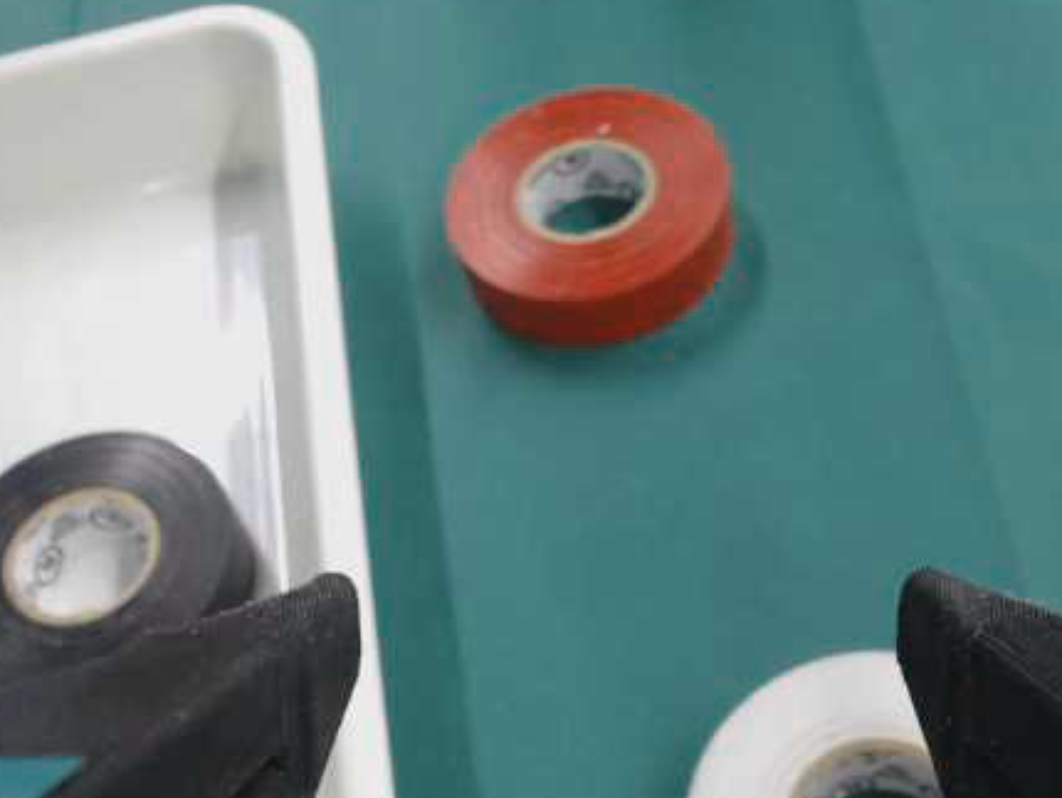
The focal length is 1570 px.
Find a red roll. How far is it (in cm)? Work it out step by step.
Location: (631, 156)
Endpoints: (447, 223), (729, 209)
Span in pixels = √((729 - 447)² + (223 - 209)²) = 282 px
True span ≈ 7.3 cm
Distance from the camera = focal length · true span / span in pixels = 1570 · 7.3 / 282 = 40.6 cm
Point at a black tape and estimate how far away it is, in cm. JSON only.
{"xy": [203, 571], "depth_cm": 35.8}
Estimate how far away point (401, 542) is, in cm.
37.9
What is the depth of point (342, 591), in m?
0.16
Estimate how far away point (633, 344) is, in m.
0.40
